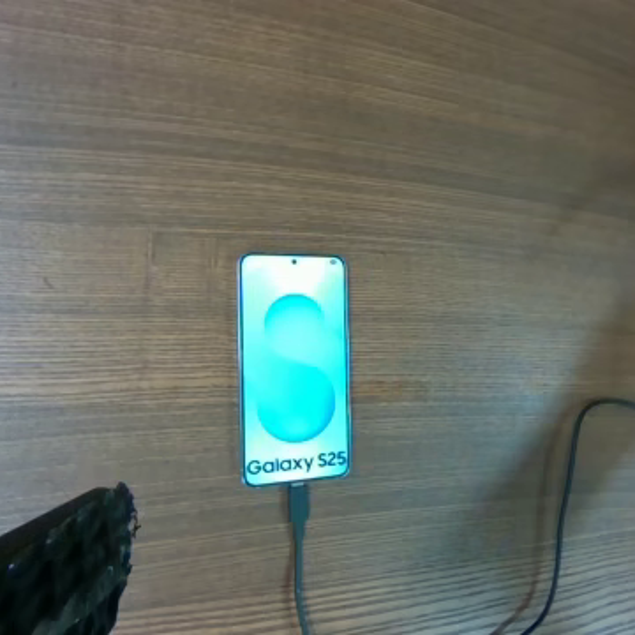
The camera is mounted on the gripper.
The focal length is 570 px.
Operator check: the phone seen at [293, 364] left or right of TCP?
Left.
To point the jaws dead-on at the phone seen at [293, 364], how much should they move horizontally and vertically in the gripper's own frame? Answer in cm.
Left 7.0 cm / down 11.5 cm.
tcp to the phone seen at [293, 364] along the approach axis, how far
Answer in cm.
24.6 cm.
